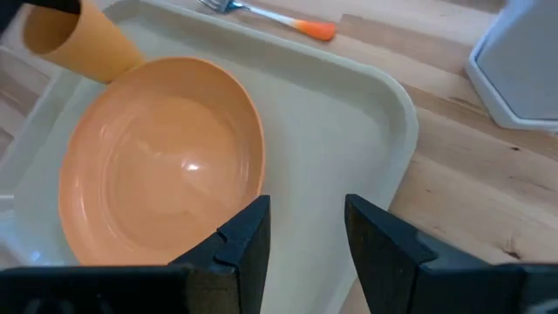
If a sheet slid horizontally across the camera's lens and covered the cup located at column 78, row 40 before the fork located at column 318, row 30, which side did it come in from, left or right?

left

If a person described the cup located at column 78, row 40 as being to the left of the fork located at column 318, row 30 here, did they get it right?

yes

